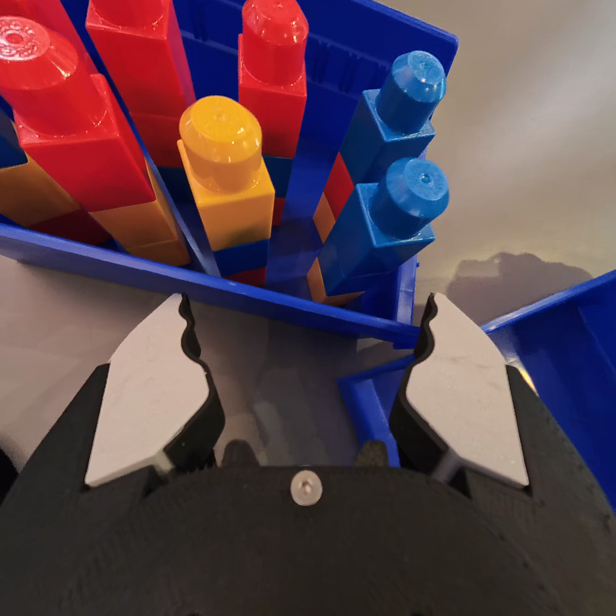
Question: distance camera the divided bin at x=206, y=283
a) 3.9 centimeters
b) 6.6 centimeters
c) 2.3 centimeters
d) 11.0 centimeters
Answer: d)

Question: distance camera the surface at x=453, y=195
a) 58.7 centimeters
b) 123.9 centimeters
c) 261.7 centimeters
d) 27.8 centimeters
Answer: d)

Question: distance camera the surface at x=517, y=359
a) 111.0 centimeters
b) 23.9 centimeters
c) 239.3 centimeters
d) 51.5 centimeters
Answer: b)

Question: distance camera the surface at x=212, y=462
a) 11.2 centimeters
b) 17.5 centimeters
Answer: b)

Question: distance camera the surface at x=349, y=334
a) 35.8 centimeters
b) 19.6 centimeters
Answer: b)

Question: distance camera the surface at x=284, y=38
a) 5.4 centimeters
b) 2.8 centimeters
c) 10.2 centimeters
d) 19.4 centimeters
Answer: c)

